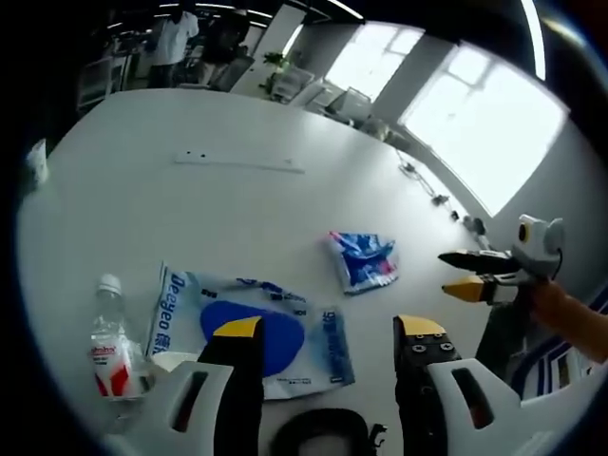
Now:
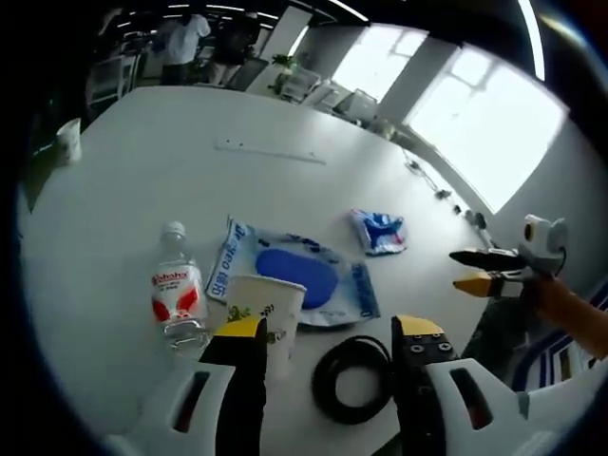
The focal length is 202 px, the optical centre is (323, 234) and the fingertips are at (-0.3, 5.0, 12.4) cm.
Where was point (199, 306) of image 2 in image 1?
[132, 384]
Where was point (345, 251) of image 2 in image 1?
[318, 291]
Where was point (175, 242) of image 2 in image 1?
[109, 301]
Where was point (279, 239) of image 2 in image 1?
[229, 287]
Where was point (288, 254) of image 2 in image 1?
[239, 306]
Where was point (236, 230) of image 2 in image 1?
[172, 281]
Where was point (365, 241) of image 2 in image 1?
[344, 278]
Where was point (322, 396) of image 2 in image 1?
out of view
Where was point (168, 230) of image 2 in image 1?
[102, 286]
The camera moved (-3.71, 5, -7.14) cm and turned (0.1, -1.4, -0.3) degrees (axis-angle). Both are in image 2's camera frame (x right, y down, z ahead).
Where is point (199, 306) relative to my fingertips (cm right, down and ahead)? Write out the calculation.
Same point in image 1: (132, 384)
Lens distortion: too large to triangulate
Depth ≈ 13.3 cm
Right of the camera ≈ -10.0 cm
Down from the camera ≈ 5.8 cm
Offset = (right, down, depth) − fingertips = (-10.0, 5.8, 13.3) − (-0.3, 5.0, 12.4) = (-9.7, 0.8, 0.9) cm
Would the fingertips close on that exact spot? no
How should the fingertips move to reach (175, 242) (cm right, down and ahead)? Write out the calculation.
Same point in image 1: (109, 301)
Lens distortion: too large to triangulate
Depth ≈ 16.7 cm
Right of the camera ≈ -15.3 cm
Down from the camera ≈ 0.8 cm
Offset = (right, down, depth) − fingertips = (-15.3, 0.8, 16.7) − (-0.3, 5.0, 12.4) = (-15.0, -4.2, 4.3) cm
Would the fingertips close on that exact spot? no
